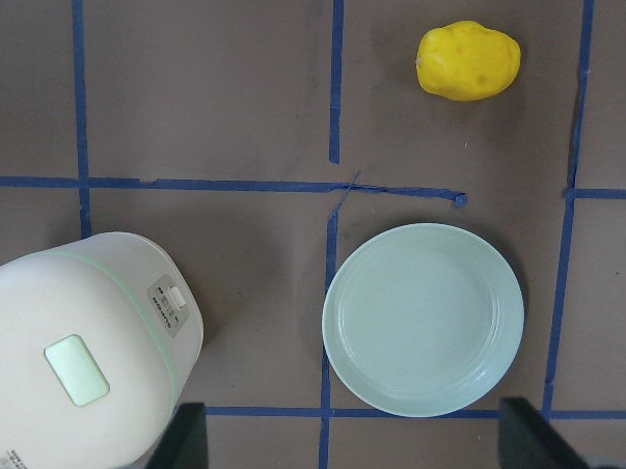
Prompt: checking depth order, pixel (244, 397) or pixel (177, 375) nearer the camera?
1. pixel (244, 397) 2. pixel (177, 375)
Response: 2

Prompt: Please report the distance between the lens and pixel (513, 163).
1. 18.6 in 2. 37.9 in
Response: 1

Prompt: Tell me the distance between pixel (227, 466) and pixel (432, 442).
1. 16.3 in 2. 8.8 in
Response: 2

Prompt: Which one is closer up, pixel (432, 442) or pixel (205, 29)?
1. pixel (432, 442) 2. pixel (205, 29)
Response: 2

